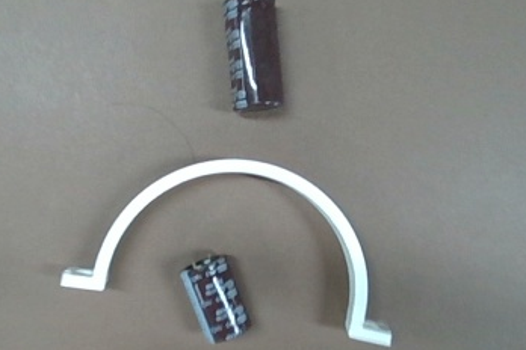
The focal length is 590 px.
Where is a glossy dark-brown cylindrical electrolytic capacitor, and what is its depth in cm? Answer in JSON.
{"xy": [251, 12], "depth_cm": 31.9}
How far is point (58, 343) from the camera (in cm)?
37.4
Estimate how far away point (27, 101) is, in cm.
35.2
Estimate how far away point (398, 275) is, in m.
0.36
